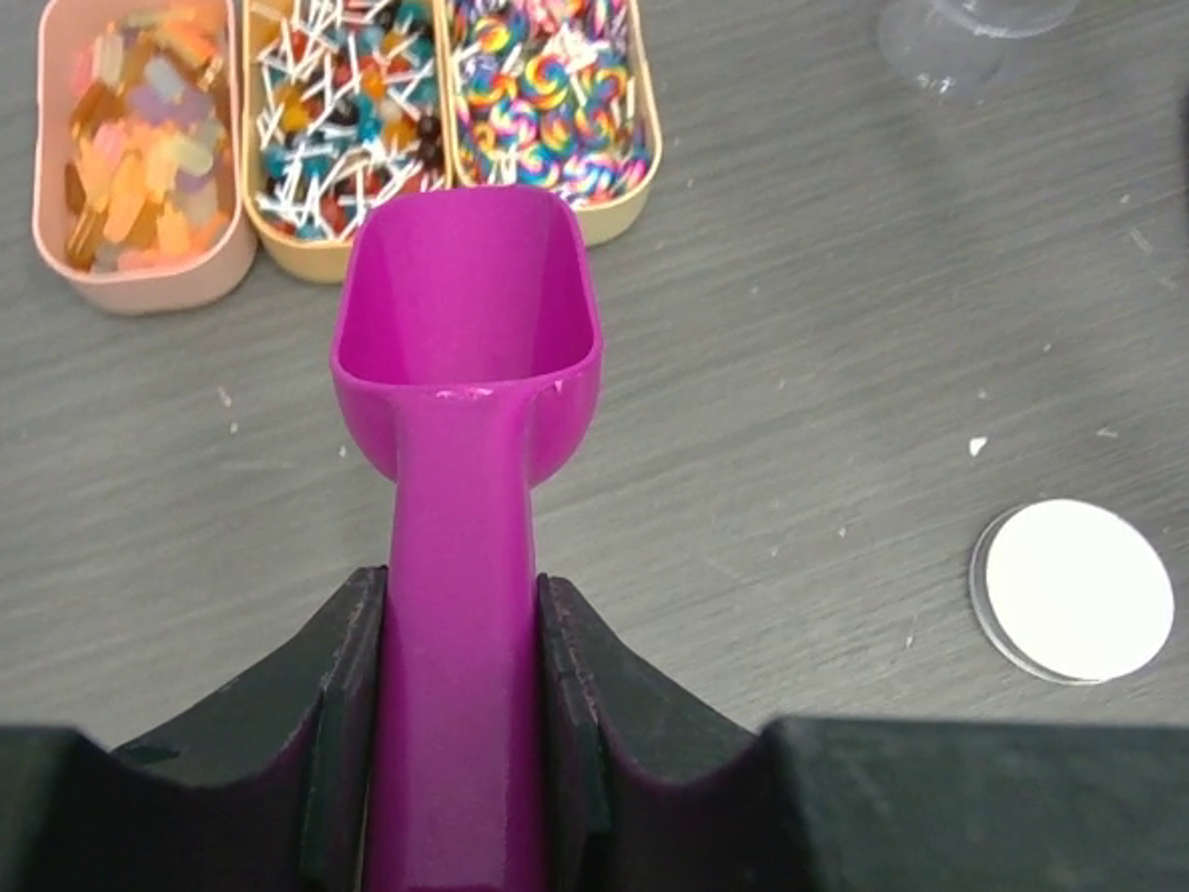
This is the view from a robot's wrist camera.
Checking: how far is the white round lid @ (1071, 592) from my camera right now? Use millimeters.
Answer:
About 386 mm from the camera.
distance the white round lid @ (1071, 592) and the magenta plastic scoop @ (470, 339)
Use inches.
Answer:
I get 12.7 in.
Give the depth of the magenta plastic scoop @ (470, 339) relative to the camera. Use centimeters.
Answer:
Roughly 23.3 cm from the viewpoint.
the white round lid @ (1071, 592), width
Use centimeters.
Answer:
Approximately 8.8 cm.
